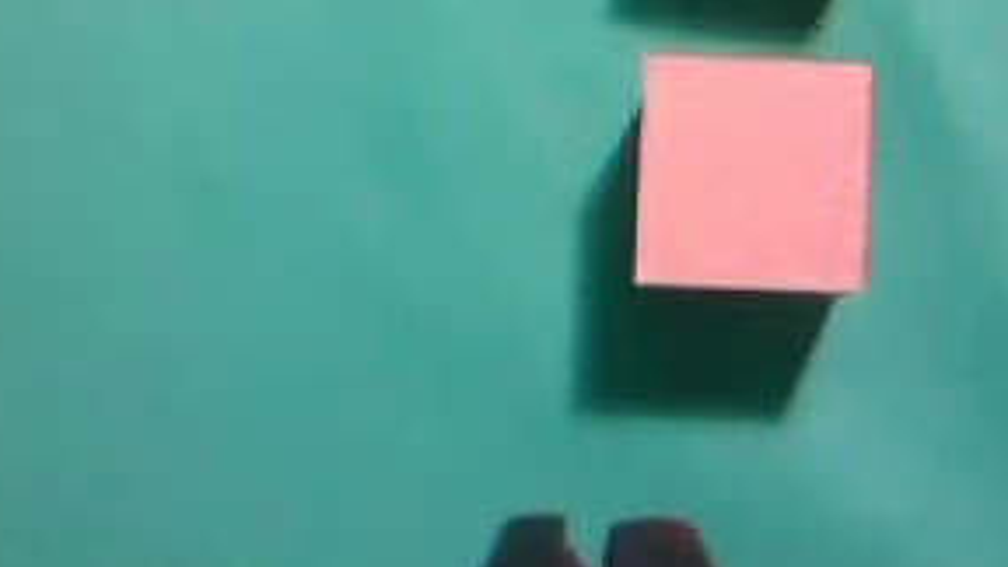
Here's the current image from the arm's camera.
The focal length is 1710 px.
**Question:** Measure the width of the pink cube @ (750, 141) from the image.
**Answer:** I'd say 1.2in.

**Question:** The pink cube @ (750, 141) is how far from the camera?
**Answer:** 9.1in.

